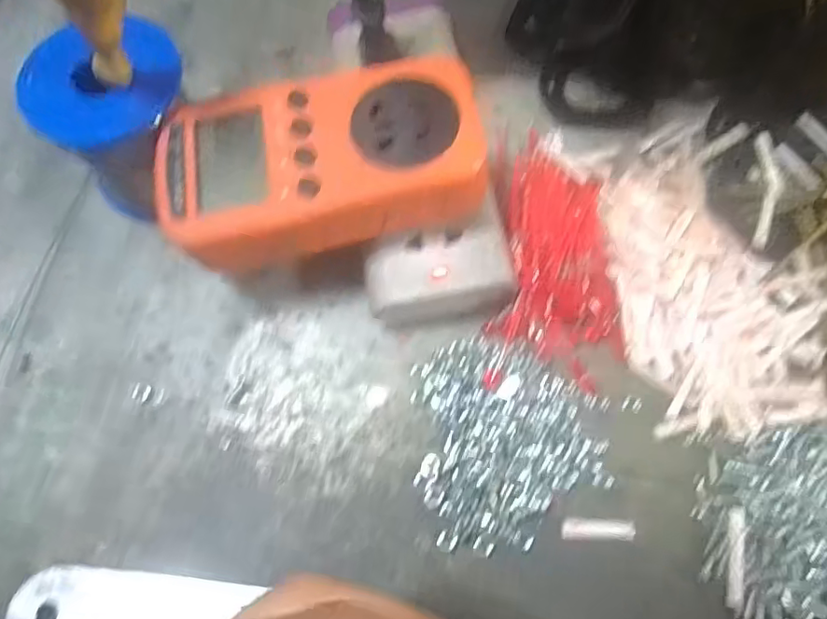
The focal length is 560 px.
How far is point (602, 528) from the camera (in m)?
0.220
